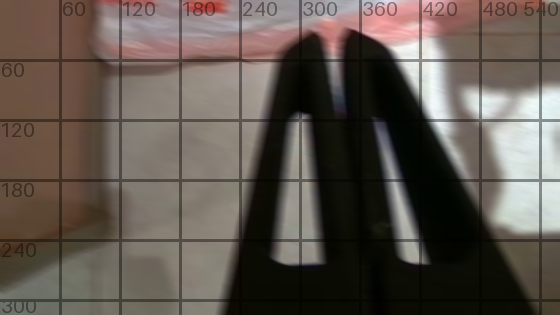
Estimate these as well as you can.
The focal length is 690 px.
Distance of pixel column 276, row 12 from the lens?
59.6 cm.

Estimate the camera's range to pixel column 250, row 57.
65.3 cm.

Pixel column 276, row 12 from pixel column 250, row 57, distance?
7.1 cm.

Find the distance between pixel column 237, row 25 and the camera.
59.5 cm.

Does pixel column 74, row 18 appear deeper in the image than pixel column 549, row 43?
No.

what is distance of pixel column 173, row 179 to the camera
65.6 cm.

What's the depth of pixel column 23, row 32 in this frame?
44.8 cm.

